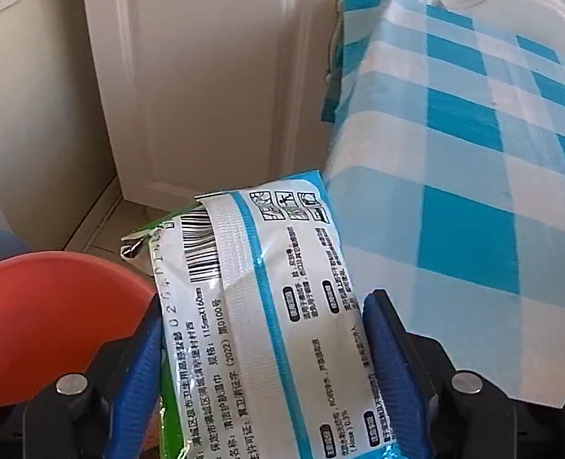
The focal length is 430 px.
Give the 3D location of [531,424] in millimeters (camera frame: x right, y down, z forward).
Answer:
(52, 41, 70)

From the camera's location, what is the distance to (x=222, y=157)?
0.68 metres

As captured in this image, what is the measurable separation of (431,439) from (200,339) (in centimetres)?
6.4

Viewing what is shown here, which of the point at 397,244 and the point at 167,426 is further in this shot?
the point at 397,244

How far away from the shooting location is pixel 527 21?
0.39 m

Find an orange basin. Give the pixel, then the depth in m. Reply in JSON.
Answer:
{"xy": [0, 336], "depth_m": 0.272}

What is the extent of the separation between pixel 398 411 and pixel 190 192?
0.71 meters

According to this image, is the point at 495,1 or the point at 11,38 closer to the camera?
the point at 495,1

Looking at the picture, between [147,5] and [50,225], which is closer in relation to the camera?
[147,5]

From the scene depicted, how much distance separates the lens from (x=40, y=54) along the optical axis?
562 millimetres

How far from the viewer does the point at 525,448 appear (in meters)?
0.07

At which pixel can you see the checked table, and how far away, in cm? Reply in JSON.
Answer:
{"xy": [517, 227], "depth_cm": 20.6}

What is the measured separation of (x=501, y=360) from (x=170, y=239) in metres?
0.14

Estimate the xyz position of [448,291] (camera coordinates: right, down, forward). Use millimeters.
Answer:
(74, 29, 177)

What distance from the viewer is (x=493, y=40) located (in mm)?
378

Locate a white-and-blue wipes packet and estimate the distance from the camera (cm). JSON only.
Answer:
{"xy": [255, 351], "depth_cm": 10.8}

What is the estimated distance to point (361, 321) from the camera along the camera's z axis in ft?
0.38

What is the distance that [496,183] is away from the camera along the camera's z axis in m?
0.23

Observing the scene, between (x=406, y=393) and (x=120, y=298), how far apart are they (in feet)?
0.77

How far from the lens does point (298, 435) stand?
100mm
